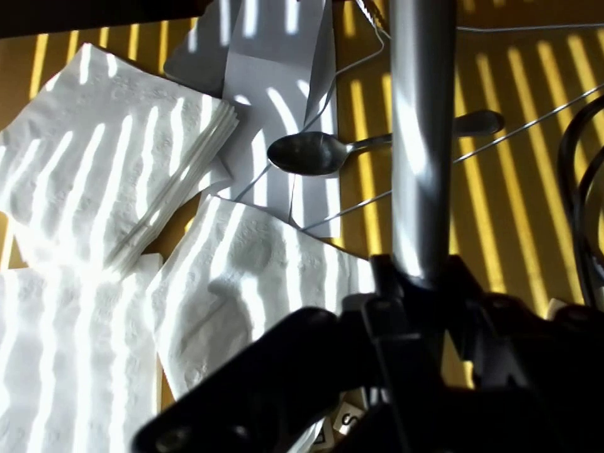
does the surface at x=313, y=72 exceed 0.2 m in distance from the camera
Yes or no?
yes
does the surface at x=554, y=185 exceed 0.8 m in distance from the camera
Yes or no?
no
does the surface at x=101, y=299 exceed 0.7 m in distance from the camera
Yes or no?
no
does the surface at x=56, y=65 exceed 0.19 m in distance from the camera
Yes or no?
yes
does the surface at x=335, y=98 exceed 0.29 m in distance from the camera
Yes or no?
yes
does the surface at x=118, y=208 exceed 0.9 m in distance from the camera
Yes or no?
no
